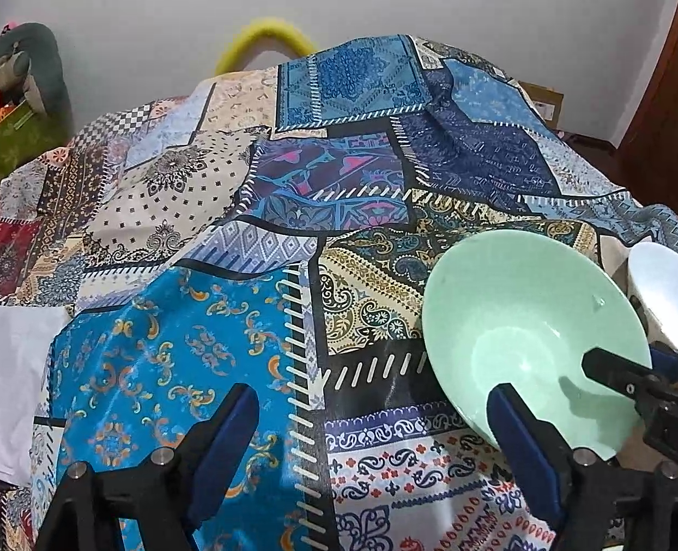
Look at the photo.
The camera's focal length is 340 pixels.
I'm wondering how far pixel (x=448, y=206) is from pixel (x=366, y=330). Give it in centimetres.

15.6 cm or so.

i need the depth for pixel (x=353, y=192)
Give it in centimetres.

About 29.5 cm from the camera.

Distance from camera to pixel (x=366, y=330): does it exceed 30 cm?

no

